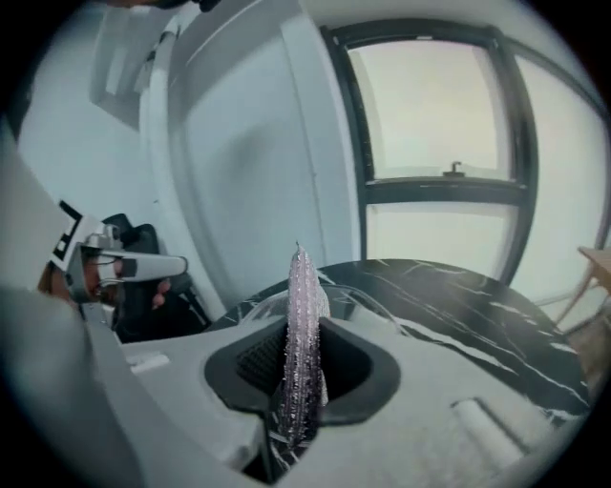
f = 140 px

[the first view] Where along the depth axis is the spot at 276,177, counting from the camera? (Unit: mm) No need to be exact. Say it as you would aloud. Four hundred fifty millimetres
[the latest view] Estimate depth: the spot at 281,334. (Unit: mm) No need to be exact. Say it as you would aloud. Eighty-four millimetres
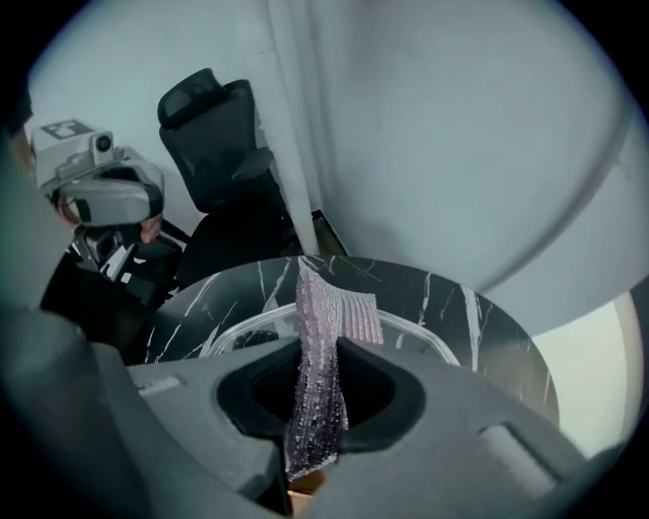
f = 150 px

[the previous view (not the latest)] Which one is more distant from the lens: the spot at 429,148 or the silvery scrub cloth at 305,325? The spot at 429,148
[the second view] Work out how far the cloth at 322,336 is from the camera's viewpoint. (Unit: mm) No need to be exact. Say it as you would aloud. Ninety-two millimetres
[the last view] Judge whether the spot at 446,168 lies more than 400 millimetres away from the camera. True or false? False
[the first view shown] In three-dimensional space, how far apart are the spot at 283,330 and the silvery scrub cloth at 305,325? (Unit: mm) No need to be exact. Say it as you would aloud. Fifteen millimetres
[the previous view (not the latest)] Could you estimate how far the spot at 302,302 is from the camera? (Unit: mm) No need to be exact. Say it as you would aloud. Ninety-five millimetres
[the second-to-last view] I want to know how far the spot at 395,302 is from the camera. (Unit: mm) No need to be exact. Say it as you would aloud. Two hundred fifty-nine millimetres
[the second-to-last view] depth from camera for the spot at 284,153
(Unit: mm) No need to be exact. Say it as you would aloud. Four hundred six millimetres
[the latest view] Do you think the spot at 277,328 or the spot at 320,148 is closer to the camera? The spot at 277,328
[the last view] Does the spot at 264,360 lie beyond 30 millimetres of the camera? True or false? True
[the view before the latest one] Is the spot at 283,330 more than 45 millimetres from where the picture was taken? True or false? True
